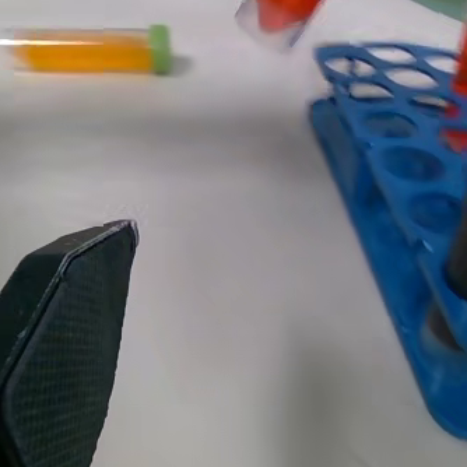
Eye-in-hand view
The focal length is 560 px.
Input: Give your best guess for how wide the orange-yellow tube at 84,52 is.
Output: 3 cm.
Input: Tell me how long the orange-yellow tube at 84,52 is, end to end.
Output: 11 cm.
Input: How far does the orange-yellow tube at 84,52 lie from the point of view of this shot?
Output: 39 cm.
